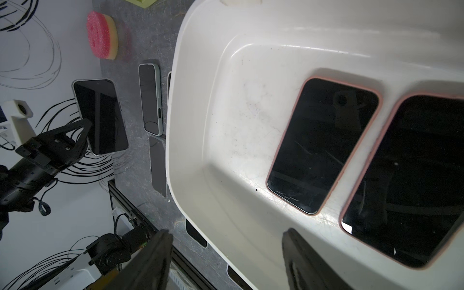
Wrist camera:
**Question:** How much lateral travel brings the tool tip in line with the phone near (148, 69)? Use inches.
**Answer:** left: 7.0

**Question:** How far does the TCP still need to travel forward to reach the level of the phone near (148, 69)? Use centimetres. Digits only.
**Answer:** 32.7

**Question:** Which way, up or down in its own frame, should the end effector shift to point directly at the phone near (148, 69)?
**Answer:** up

